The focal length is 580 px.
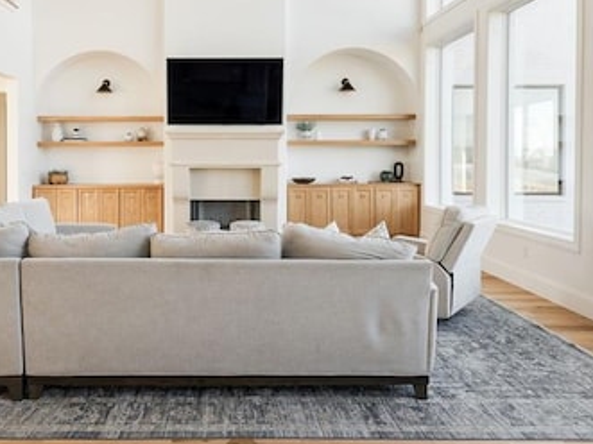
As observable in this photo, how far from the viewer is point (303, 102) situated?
8.92 metres

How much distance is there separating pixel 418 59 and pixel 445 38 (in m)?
0.79

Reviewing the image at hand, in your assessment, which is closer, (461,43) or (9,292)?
(9,292)

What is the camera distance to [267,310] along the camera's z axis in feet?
10.0

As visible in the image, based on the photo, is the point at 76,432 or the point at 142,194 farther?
the point at 142,194

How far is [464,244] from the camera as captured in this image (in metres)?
4.53

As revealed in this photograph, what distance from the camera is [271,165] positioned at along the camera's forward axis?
8223mm

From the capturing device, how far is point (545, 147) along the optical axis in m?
5.85

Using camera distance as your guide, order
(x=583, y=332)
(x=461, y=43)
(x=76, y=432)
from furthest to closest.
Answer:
(x=461, y=43)
(x=583, y=332)
(x=76, y=432)

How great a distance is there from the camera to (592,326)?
15.7 ft

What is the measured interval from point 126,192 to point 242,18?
304cm

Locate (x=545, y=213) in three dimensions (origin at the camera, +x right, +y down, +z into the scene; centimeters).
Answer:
(233, -10, 591)

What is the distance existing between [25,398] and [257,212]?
18.9 feet

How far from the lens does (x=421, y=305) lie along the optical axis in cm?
315

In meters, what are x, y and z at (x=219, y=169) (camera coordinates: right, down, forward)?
(-1.12, -0.77, 8.28)

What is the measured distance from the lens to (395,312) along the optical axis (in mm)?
3130

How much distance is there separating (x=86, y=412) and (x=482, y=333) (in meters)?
2.83

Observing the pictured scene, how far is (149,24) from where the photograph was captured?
8.18 m

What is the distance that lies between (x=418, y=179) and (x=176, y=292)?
6.45 meters

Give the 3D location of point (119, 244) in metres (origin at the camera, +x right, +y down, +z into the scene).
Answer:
(-0.95, 0.12, 3.05)

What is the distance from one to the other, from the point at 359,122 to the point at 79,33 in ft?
14.6

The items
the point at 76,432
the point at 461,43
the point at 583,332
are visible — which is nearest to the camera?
the point at 76,432

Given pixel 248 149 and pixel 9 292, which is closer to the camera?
pixel 9 292
